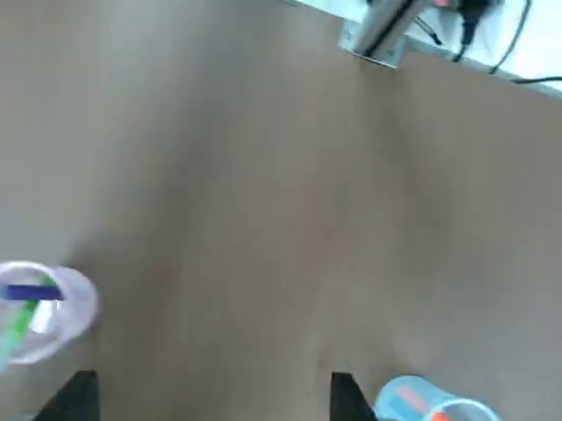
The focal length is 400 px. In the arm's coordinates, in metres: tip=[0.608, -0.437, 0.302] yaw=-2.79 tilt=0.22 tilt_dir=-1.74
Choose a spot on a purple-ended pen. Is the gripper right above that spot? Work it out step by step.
Purple-ended pen: pixel (30, 293)
Spot straight below the gripper: (206, 310)
Gap right in the picture: about -0.168 m
Gap up in the picture: about 0.024 m
Picture right, in the arm's axes = (cos(yaw), sin(yaw)) = (cos(-2.79), sin(-2.79)) = (-0.939, -0.344)
Picture up, in the arm's axes = (-sin(yaw), cos(yaw)) = (0.344, -0.939)
Move = gap right * picture right + gap up * picture up = -0.168 * (-0.939, -0.344) + 0.024 * (0.344, -0.939) = (0.166, 0.035) m
New position = tip + move = (0.608, -0.437) + (0.166, 0.035) = (0.774, -0.402) m
Distance to move = sqrt(0.166^2 + 0.035^2) = 0.170 m
Lined up (within 0.02 m)? 0.170 >= 0.02, so no
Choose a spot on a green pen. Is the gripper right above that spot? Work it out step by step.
Green pen: pixel (17, 328)
Spot straight below the gripper: (206, 310)
Gap right in the picture: about -0.171 m
Gap up in the picture: about -0.007 m
Picture right, in the arm's axes = (cos(yaw), sin(yaw)) = (cos(-2.79), sin(-2.79)) = (-0.939, -0.344)
Picture up, in the arm's axes = (-sin(yaw), cos(yaw)) = (0.344, -0.939)
Move = gap right * picture right + gap up * picture up = -0.171 * (-0.939, -0.344) + (-0.007) * (0.344, -0.939) = (0.158, 0.065) m
New position = tip + move = (0.608, -0.437) + (0.158, 0.065) = (0.766, -0.372) m
Distance to move = sqrt(0.158^2 + 0.065^2) = 0.171 m
Lined up (within 0.02 m)? 0.171 >= 0.02, so no
